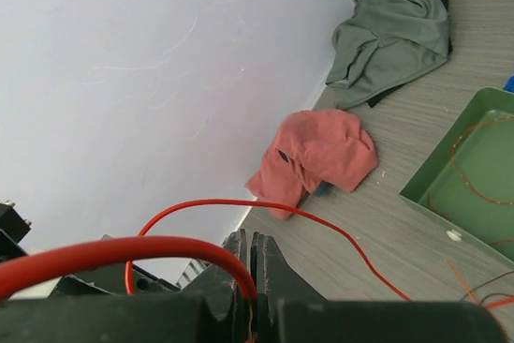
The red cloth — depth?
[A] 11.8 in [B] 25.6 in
[B] 25.6 in
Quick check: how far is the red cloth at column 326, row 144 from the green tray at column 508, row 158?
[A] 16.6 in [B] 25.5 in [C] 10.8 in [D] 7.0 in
[C] 10.8 in
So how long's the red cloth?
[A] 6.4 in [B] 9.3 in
[B] 9.3 in
